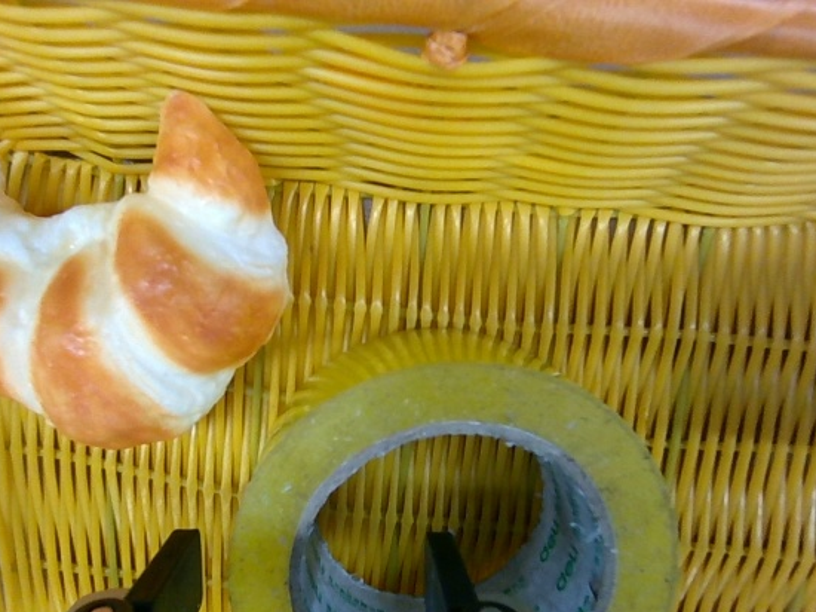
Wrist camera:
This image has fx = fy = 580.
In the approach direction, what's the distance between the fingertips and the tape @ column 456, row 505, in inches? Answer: 1.1 in.
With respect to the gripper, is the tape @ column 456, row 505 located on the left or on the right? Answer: Right.
